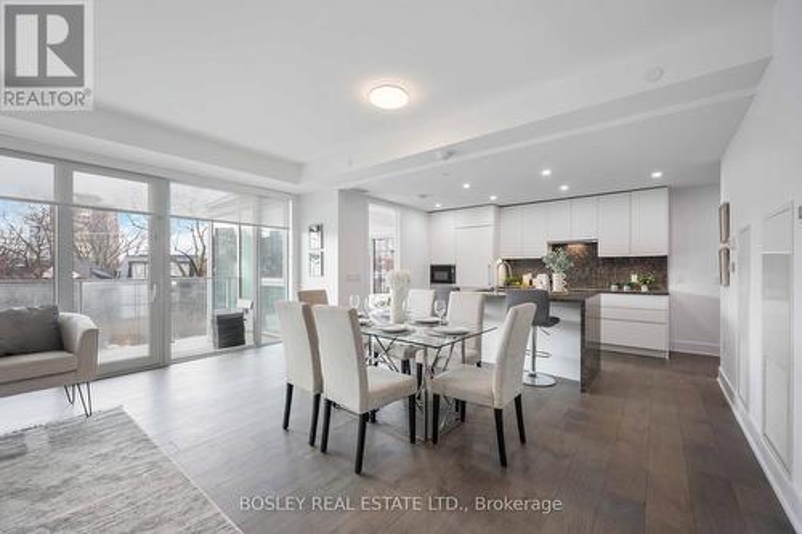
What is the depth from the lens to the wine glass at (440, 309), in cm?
295.3
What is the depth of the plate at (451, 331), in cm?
259.4
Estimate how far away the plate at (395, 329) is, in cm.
269.5
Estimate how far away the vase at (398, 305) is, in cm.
300.0
